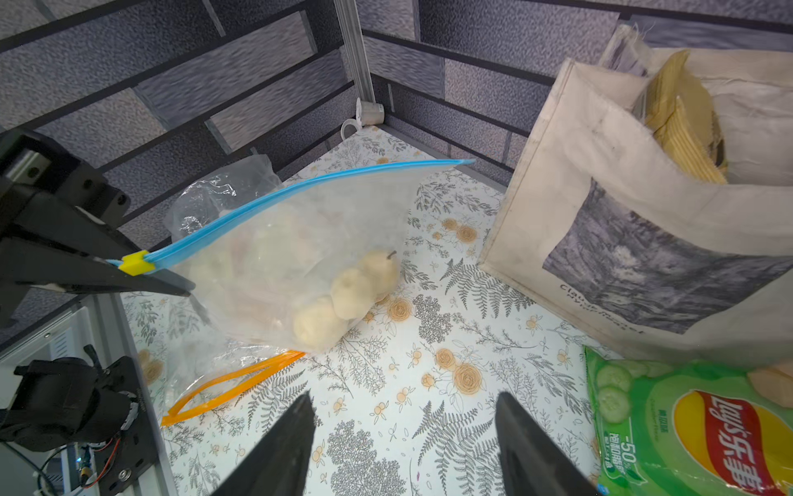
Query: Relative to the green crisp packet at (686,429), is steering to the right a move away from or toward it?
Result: toward
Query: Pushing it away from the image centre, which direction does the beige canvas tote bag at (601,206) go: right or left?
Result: right
